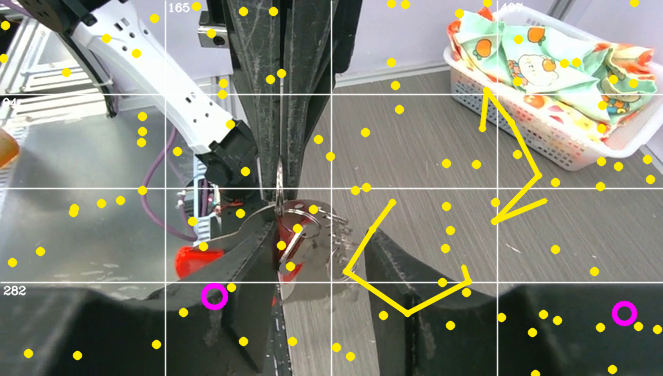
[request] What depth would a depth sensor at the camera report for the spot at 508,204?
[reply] 57.9 cm.
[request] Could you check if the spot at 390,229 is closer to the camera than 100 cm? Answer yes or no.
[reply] Yes.
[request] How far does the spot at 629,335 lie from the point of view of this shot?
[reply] 3.2 cm.
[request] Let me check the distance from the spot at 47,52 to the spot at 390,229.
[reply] 92.3 cm.
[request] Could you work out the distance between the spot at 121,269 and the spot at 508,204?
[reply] 64.4 cm.
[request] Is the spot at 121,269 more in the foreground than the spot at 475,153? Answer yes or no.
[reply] Yes.
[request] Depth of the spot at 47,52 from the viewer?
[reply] 82.0 cm.
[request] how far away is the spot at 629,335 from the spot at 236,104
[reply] 74.5 cm.
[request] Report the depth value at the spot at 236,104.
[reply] 71.5 cm.
